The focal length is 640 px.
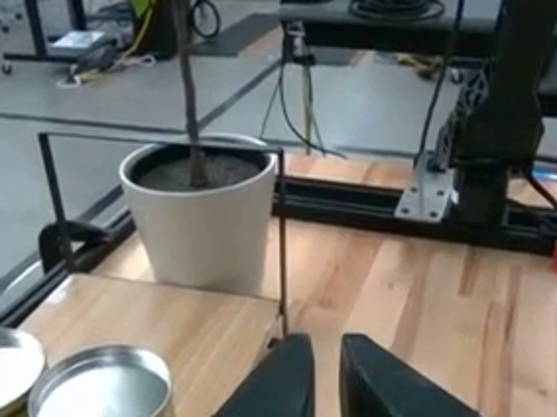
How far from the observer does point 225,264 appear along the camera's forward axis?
21.33 inches

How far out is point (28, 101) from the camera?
410.7 centimetres

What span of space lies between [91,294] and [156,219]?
0.095 metres

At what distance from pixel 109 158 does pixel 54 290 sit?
2802 mm

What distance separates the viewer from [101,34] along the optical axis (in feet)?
16.757

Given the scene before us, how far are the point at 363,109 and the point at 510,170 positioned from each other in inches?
117.86

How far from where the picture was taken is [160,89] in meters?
4.256

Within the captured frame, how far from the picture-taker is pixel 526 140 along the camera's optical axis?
1.971 feet

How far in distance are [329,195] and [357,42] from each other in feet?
1.381

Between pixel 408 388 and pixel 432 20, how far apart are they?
1027 mm

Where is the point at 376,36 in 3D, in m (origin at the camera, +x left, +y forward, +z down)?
(-0.161, 1.071, -0.282)

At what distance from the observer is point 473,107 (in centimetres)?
60.2

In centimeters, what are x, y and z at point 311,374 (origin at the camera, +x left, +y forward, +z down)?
(-0.5, 8.6, 2.3)

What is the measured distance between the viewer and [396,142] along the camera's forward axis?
315.3 centimetres

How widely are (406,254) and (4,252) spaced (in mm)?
2126

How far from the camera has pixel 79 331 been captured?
1.641 ft

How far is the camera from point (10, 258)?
94.53 inches

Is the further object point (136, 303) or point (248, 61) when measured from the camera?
point (248, 61)

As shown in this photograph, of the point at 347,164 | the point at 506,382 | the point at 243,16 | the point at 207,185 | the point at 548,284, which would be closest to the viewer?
the point at 506,382

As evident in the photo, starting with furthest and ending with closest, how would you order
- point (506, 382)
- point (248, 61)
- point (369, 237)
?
point (248, 61)
point (369, 237)
point (506, 382)

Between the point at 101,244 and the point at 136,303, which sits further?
the point at 101,244

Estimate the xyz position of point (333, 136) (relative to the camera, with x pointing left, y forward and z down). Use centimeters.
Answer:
(-27.3, 323.5, -35.5)
